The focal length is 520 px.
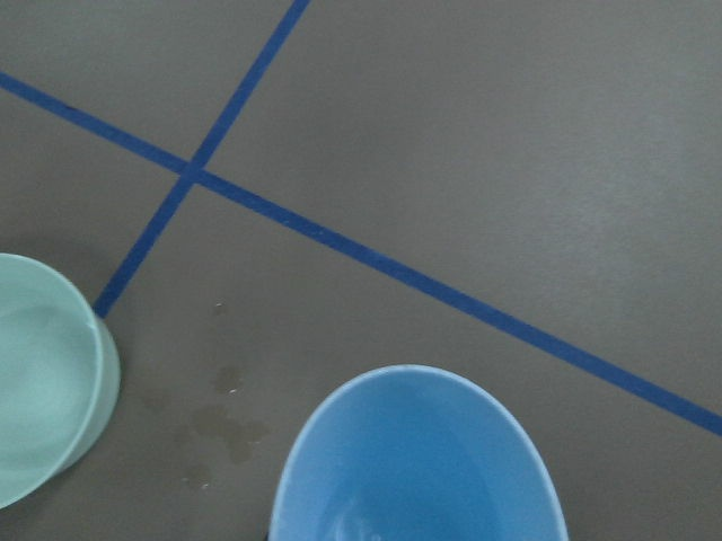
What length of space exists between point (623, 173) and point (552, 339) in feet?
0.37

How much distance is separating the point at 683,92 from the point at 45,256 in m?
0.40

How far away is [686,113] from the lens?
0.32 meters

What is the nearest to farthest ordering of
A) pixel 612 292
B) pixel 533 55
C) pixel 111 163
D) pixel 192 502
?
pixel 192 502 → pixel 612 292 → pixel 111 163 → pixel 533 55

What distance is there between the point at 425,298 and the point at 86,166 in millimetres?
217

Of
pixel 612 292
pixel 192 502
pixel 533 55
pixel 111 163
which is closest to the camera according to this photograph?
pixel 192 502

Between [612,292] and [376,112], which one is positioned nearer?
[612,292]

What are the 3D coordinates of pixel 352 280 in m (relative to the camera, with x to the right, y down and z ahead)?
(-0.005, 0.006, 0.290)

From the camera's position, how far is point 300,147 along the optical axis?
0.32 meters

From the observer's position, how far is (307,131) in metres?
0.32

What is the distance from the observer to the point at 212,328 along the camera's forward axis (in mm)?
282

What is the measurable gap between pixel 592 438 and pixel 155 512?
22.1 cm

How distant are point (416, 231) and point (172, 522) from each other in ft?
0.64

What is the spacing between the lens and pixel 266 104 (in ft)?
1.06

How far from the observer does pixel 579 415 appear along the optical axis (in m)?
0.27

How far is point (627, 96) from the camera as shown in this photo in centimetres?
32.5

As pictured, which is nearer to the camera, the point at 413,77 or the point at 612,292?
the point at 612,292

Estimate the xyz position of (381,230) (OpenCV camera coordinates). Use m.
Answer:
(0.012, -0.022, 0.299)

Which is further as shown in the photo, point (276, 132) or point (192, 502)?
point (276, 132)

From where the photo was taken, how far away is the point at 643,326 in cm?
28.2

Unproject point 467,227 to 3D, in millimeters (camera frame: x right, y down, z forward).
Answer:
(61, -24, 300)

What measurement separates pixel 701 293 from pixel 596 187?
0.268ft

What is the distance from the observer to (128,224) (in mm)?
300
